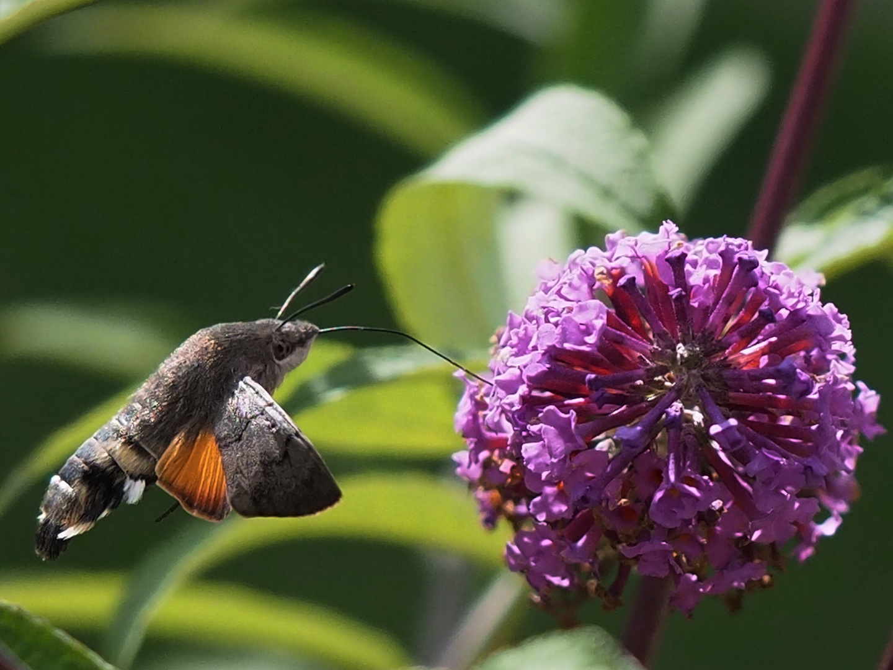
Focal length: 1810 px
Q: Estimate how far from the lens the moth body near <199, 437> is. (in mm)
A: 203 millimetres
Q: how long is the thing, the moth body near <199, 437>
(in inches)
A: 1.5 inches
